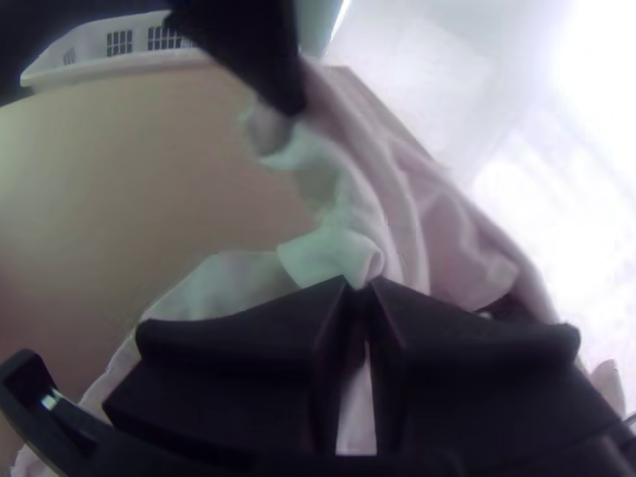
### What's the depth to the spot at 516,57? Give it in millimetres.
391

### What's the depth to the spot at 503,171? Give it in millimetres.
504

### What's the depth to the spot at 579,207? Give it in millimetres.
369

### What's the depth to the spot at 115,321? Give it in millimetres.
184

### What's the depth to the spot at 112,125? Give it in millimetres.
288

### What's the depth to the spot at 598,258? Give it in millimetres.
340

